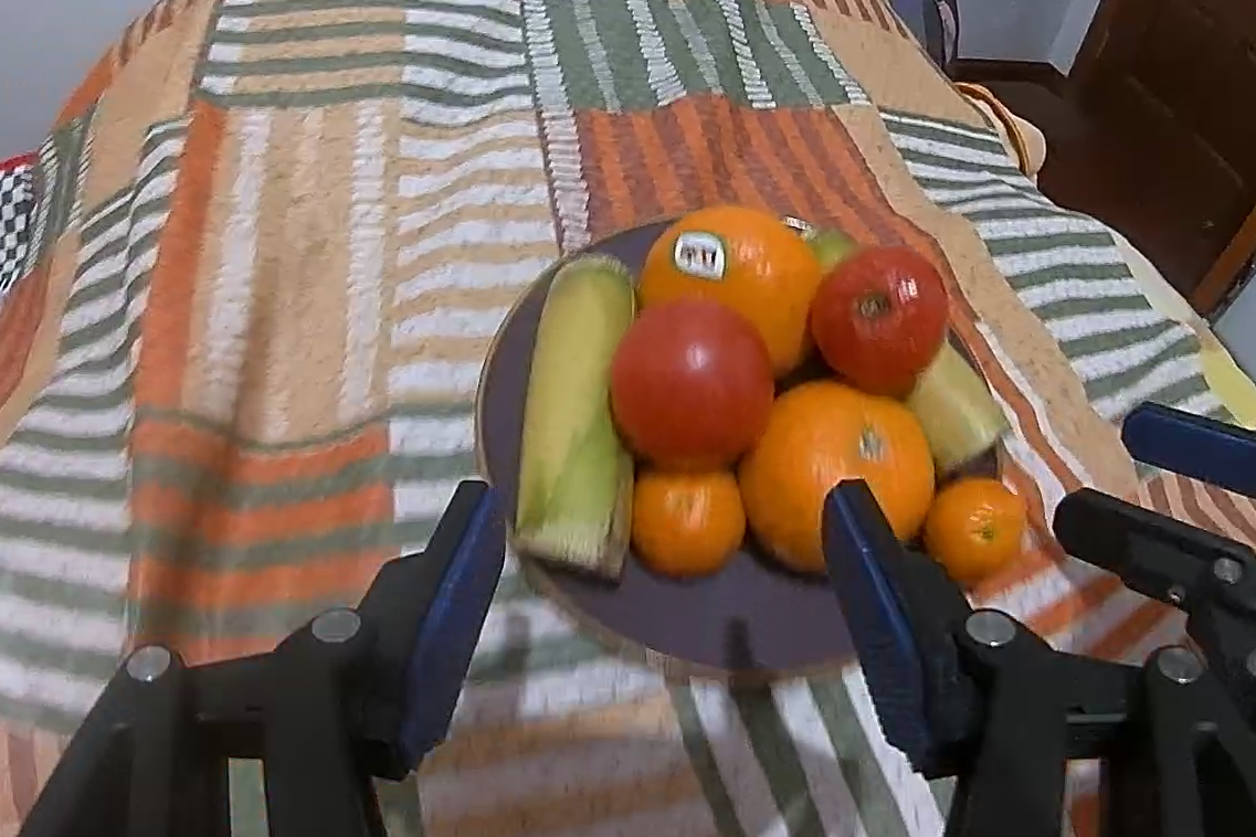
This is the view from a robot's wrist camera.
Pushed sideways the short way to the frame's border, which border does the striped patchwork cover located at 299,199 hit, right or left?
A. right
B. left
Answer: B.
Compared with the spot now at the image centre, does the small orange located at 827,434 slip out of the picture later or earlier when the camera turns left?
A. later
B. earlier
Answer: B.
